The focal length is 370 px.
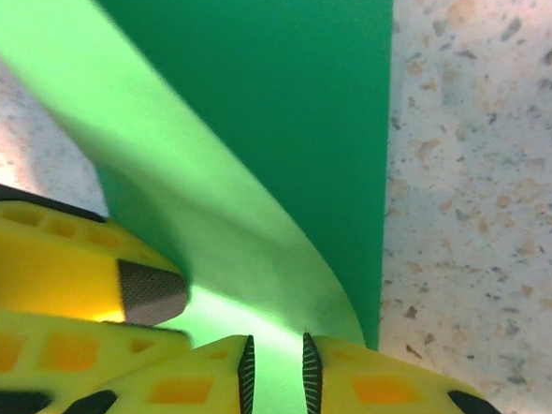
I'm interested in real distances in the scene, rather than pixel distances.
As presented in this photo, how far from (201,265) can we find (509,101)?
0.09 meters

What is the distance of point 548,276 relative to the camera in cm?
6.9

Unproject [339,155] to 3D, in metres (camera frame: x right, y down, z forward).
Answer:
(0.014, -0.011, 0.079)

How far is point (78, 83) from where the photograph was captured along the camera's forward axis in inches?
4.37

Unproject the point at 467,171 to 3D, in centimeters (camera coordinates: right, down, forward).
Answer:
(3.7, -0.7, 7.2)

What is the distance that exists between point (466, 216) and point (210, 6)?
71 millimetres

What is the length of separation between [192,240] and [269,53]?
58 mm

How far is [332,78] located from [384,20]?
0.01 meters

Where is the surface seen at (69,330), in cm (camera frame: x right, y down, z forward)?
(-4.3, 2.5, 7.4)

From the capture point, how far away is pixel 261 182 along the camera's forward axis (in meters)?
0.09

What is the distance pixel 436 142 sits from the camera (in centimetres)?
7.3

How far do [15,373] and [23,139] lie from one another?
11.7 centimetres

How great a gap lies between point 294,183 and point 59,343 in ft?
0.20

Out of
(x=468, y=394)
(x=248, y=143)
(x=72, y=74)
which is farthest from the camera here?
(x=72, y=74)

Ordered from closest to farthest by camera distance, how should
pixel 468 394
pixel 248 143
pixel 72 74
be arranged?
pixel 468 394
pixel 248 143
pixel 72 74

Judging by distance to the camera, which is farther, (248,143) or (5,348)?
(248,143)

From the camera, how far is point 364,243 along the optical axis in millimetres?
83

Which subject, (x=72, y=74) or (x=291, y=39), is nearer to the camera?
(x=291, y=39)

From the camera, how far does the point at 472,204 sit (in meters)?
0.07

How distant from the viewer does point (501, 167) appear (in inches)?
2.70

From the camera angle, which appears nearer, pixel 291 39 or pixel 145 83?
pixel 291 39

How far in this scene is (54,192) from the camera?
0.14 m

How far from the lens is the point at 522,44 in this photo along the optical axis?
0.206 feet
